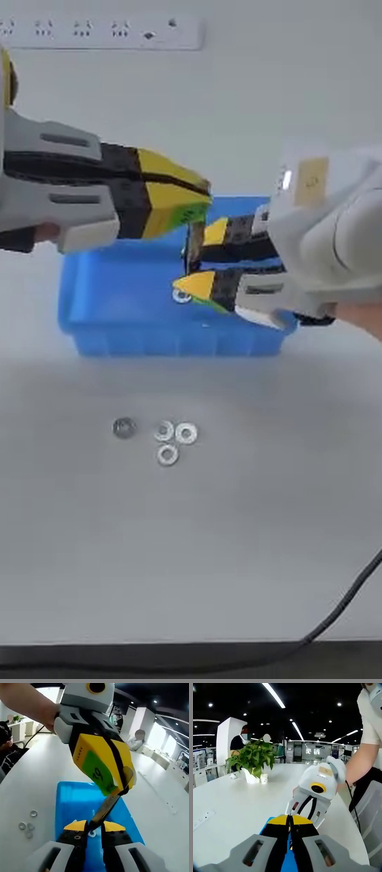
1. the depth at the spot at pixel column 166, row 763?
203.2 cm
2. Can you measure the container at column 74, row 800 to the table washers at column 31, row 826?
10.5 cm
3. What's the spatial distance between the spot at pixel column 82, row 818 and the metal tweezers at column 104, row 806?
10.4 cm
